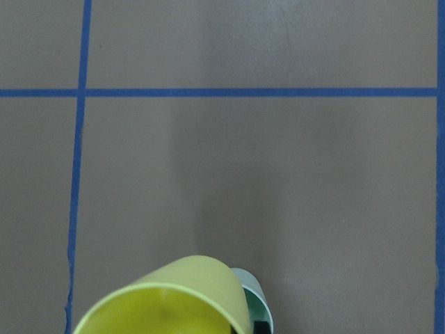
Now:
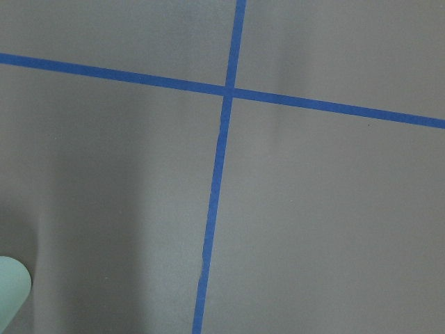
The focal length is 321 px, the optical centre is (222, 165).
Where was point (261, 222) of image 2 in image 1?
out of view
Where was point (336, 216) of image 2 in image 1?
out of view
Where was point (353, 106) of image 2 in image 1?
out of view
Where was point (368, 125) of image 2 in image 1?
out of view
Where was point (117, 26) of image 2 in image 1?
out of view
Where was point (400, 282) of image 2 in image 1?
out of view
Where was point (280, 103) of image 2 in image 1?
out of view
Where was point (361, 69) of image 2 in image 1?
out of view
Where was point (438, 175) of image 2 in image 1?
out of view
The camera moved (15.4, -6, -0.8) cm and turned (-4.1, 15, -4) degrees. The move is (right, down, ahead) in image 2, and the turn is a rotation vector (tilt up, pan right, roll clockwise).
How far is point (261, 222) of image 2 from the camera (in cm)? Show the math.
In image 1: out of view, so can't triangulate
Depth by eye ≈ 36.2 cm
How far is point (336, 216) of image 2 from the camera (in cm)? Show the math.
In image 1: out of view, so can't triangulate
Depth by eye ≈ 37.1 cm
